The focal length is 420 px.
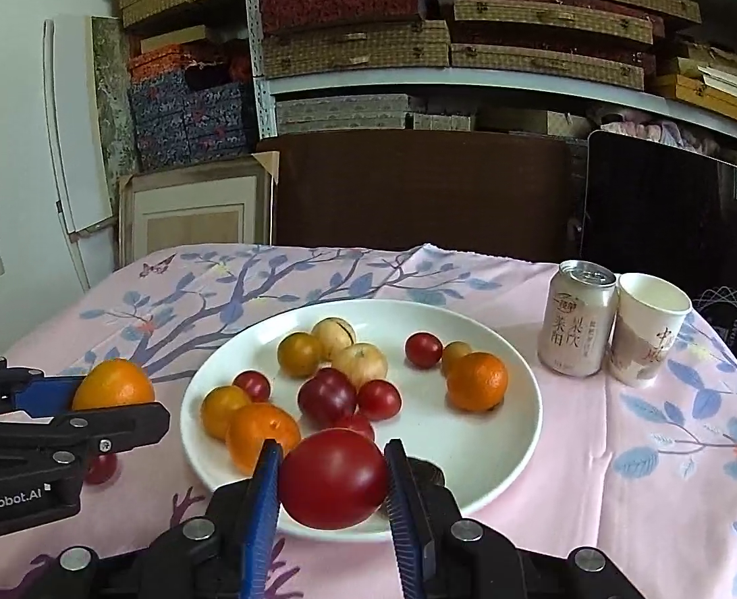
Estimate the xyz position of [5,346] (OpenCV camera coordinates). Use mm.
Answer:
(-1155, 111, 951)

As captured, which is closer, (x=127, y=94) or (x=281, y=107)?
(x=281, y=107)

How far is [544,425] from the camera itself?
28.3 centimetres

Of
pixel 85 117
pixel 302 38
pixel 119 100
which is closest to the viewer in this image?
pixel 302 38

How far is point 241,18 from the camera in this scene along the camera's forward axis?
1.33 metres

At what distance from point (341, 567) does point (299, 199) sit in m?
1.11

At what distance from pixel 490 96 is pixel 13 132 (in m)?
1.48

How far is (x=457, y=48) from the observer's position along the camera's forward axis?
0.93 meters

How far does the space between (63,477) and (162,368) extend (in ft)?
1.01

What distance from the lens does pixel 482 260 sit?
55.7cm

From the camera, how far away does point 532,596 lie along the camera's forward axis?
0.197ft

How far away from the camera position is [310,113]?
114.9 centimetres

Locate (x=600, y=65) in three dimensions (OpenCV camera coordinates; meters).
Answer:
(0.602, -0.615, 0.826)

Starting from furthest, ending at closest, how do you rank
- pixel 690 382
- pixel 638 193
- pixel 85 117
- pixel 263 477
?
pixel 85 117 → pixel 638 193 → pixel 690 382 → pixel 263 477

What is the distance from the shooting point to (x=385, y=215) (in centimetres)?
114.4

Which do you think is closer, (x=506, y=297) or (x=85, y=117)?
(x=506, y=297)

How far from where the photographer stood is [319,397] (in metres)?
0.27

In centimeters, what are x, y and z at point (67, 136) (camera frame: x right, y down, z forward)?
(-100.8, -60.1, 107.7)

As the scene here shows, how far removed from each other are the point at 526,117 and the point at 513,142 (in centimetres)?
13.0

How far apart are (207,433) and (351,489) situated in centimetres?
19.6

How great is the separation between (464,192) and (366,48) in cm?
47.4

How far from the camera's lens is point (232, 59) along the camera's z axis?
1.34 meters

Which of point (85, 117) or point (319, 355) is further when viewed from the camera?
point (85, 117)
